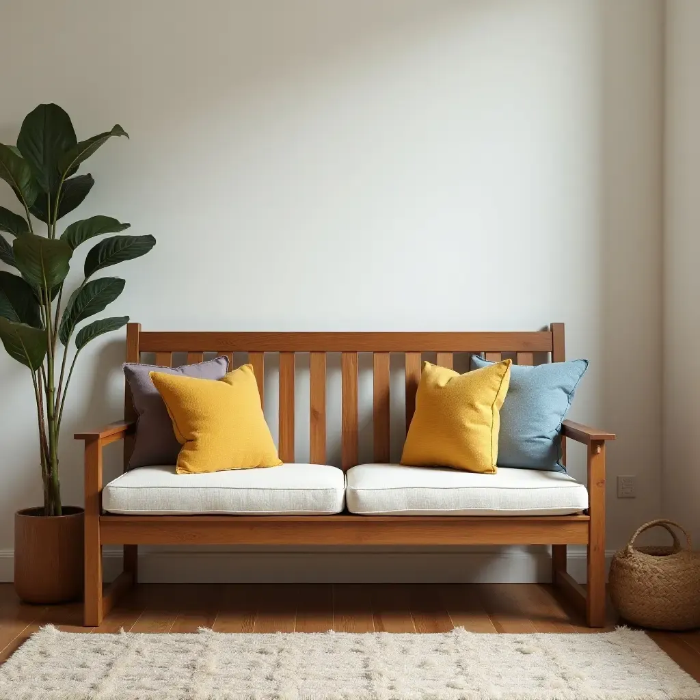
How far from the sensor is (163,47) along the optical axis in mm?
2924

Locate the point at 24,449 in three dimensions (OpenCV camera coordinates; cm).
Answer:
(-130, 40, 294)

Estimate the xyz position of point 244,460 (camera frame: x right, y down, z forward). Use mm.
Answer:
(-360, 376, 2504)

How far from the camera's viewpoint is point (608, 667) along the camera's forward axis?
81.1 inches

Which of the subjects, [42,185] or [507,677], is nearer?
[507,677]

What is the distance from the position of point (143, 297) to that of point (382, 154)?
1.11 meters

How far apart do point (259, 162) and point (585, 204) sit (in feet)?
4.32

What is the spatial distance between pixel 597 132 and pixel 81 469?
8.09ft

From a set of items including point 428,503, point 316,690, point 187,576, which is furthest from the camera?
point 187,576

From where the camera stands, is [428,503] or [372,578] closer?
[428,503]

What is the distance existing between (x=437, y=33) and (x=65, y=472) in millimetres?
2294

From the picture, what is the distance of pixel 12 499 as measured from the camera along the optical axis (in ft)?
9.62

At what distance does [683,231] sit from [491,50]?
40.8 inches

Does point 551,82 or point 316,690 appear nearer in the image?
point 316,690

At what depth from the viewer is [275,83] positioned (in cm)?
292

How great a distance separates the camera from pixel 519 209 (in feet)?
9.68

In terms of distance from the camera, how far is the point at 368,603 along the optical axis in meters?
2.64

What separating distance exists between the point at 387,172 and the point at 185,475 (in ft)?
4.66

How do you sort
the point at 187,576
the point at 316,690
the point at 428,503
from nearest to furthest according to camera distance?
the point at 316,690 → the point at 428,503 → the point at 187,576

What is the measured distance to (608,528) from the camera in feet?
9.75

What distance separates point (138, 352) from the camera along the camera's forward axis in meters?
2.83

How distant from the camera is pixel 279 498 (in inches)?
91.7

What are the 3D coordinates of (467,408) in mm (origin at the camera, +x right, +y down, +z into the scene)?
(400, 200, 2508)
